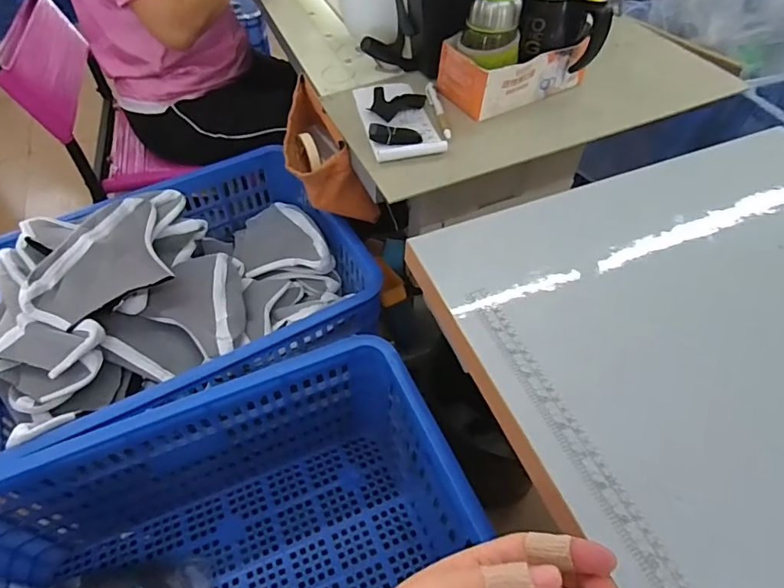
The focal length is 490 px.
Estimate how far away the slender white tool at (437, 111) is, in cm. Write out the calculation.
Edge pixels: (427, 84), (451, 138)
Actual span parallel to the image plane ~ 8.2 cm
Span in pixels = sqrt((451 - 427)**2 + (138 - 84)**2) = 59 px
Distance = focal length * actual span / span in pixels = 490 * 8.2 / 59 = 68.1 cm
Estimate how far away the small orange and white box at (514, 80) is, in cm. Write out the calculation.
Edge pixels: (436, 79), (582, 81)
Actual span parallel to the image plane ~ 20.3 cm
Span in pixels = sqrt((582 - 436)**2 + (81 - 79)**2) = 146 px
Distance = focal length * actual span / span in pixels = 490 * 20.3 / 146 = 68.1 cm
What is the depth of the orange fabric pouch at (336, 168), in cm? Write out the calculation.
Edge pixels: (297, 82), (376, 222)
Actual span parallel to the image plane ~ 25.2 cm
Span in pixels = sqrt((376 - 297)**2 + (222 - 82)**2) = 161 px
Distance = focal length * actual span / span in pixels = 490 * 25.2 / 161 = 76.7 cm
